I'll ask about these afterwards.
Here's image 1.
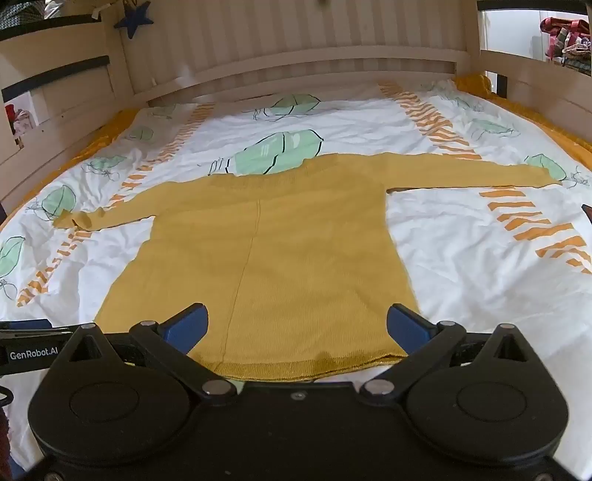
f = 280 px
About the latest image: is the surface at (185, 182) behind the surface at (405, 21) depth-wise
No
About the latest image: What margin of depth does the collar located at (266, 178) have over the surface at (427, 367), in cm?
About 45.1cm
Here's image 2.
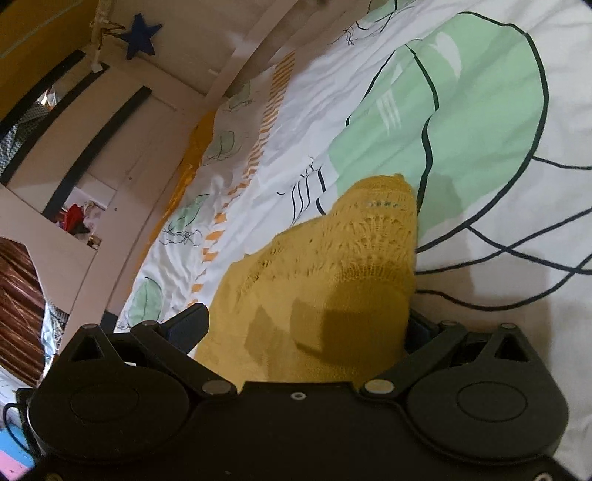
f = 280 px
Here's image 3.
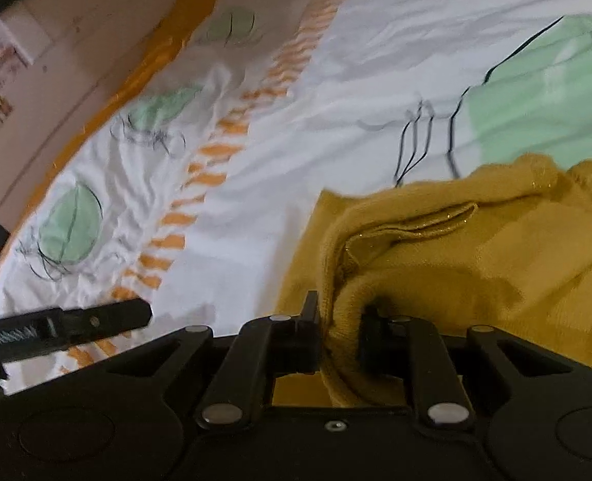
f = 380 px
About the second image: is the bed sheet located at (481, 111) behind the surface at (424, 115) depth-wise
No
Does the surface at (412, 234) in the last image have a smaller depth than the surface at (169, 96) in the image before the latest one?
Yes
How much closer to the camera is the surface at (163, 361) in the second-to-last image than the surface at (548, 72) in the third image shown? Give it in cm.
16.7cm
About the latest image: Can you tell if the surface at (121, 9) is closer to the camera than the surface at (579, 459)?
No
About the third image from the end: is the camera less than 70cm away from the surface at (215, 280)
Yes
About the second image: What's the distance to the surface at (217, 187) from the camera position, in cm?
About 63.2cm
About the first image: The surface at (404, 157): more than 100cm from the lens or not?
No
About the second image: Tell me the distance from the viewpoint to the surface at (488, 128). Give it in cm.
About 12.0cm
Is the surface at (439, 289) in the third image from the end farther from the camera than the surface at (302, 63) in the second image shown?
No
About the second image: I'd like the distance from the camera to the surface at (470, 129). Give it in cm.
About 13.1cm
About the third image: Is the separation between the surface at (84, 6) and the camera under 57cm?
No
